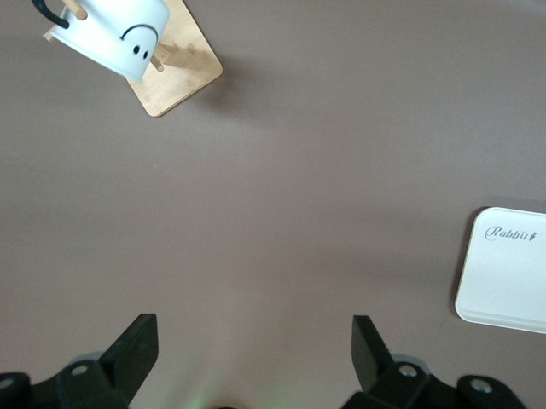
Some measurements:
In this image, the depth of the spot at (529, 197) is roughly 23.0 inches.
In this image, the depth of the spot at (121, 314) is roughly 26.7 inches.
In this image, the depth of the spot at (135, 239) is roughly 25.6 inches.
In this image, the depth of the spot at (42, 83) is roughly 24.4 inches.
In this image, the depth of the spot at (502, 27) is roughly 21.6 inches.
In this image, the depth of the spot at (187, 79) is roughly 23.3 inches.
